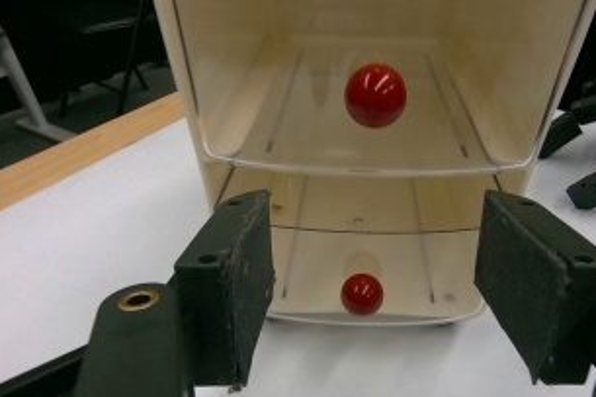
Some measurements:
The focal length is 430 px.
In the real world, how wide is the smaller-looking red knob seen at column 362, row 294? Around 1.6 centimeters across.
